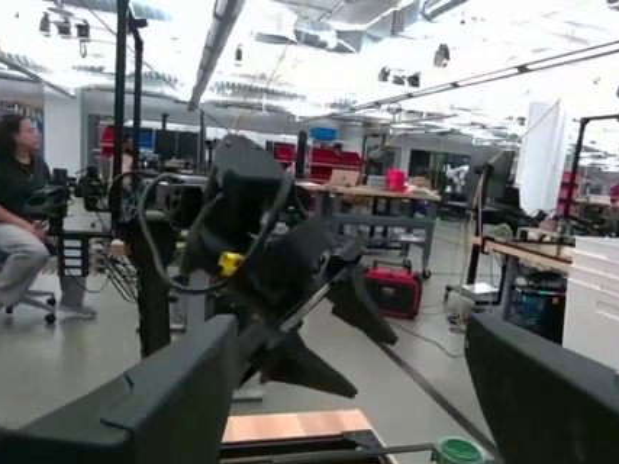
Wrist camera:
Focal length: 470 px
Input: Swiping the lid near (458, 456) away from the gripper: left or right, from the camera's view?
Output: right
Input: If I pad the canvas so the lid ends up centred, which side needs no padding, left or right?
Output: left
